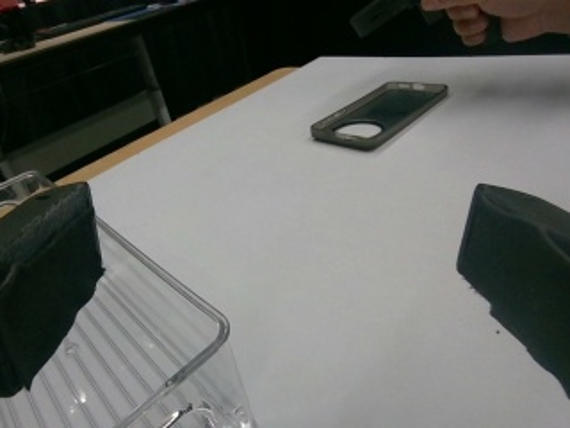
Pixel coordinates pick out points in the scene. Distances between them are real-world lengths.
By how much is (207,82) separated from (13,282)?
268.8cm

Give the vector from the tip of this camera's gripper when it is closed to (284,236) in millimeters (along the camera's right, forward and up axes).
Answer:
(-1, 186, -15)

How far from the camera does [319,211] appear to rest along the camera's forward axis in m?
0.318

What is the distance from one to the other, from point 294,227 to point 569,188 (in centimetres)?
19.9

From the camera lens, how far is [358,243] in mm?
278

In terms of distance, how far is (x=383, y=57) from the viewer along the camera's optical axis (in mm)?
636

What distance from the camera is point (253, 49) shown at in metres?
1.531

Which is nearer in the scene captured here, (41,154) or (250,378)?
(250,378)

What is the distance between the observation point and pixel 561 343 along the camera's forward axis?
0.229ft

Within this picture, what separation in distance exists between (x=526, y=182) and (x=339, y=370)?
8.50 inches

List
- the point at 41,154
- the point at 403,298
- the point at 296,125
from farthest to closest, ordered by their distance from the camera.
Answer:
the point at 41,154
the point at 296,125
the point at 403,298

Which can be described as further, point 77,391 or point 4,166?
point 4,166

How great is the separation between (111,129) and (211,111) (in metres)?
1.365

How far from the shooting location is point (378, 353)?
205 mm

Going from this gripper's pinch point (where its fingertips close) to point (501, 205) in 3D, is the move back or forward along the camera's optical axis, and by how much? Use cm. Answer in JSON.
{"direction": "back", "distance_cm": 3.2}

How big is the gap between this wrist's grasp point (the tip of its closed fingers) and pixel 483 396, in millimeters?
138

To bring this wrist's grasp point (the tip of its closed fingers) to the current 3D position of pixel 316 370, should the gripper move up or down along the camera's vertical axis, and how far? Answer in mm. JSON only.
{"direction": "down", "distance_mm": 79}

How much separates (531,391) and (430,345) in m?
0.044

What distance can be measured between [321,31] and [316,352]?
4.909 feet

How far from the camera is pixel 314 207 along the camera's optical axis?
32.3cm

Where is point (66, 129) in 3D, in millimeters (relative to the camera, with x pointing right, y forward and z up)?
(-970, 1635, 377)

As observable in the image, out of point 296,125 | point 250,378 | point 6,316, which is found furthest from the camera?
point 296,125

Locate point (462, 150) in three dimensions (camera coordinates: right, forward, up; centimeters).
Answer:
(15.9, 36.4, 5.7)

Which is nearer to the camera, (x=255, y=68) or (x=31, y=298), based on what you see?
(x=31, y=298)

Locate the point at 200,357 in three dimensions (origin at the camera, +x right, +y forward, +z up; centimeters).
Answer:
(-3.0, 13.3, -5.0)

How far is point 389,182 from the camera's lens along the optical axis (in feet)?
1.108

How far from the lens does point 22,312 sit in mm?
62
